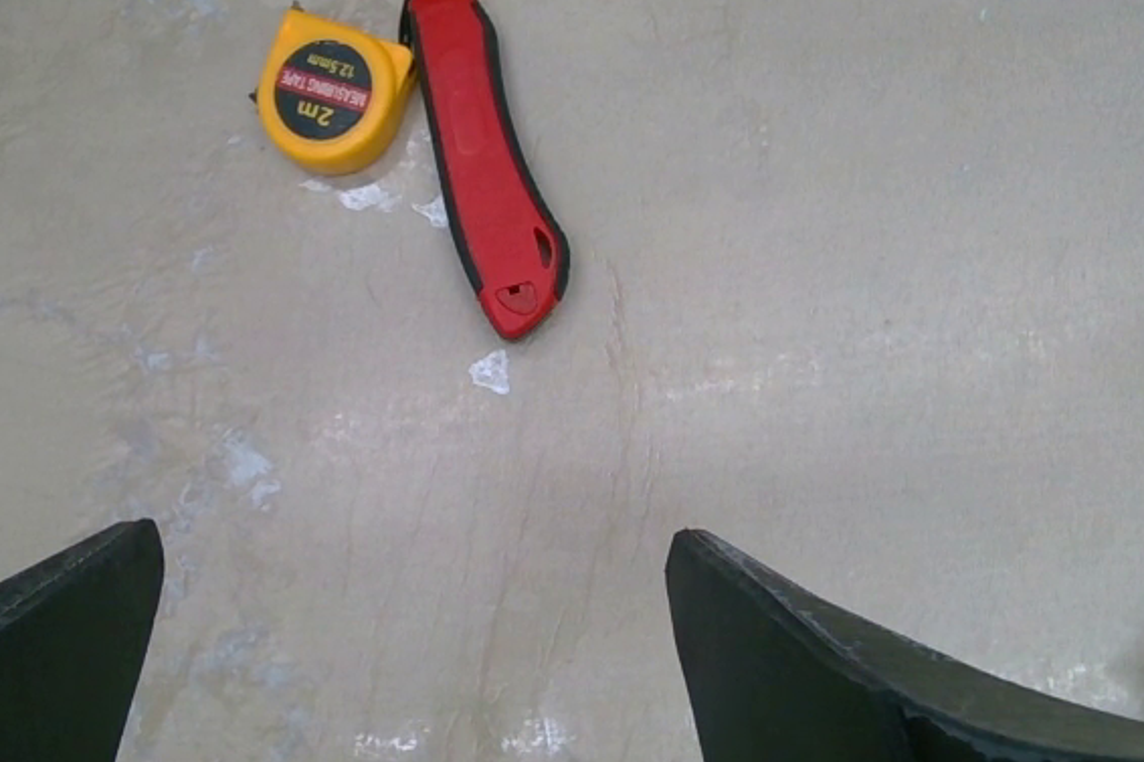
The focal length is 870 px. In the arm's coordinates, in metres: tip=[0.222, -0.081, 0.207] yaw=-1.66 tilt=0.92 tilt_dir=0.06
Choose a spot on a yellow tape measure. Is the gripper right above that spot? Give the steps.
Yellow tape measure: pixel (334, 79)
Spot straight below the gripper: (527, 494)
Offset right in the picture ≈ -0.075 m
Offset up in the picture ≈ 0.161 m
Picture right, in the arm's axes = (cos(yaw), sin(yaw)) = (cos(-1.66), sin(-1.66)) = (-0.089, -0.996)
Picture up, in the arm's axes = (-sin(yaw), cos(yaw)) = (0.996, -0.089)
Move = offset right × picture right + offset up × picture up = -0.075 × (-0.089, -0.996) + 0.161 × (0.996, -0.089) = (0.167, 0.060) m
Goal = tip + move = (0.222, -0.081) + (0.167, 0.060) = (0.389, -0.021) m
Length of the move = √(0.167² + 0.060²) = 0.177 m
Lined up (within 0.02 m)? 0.177 ≥ 0.02, so no
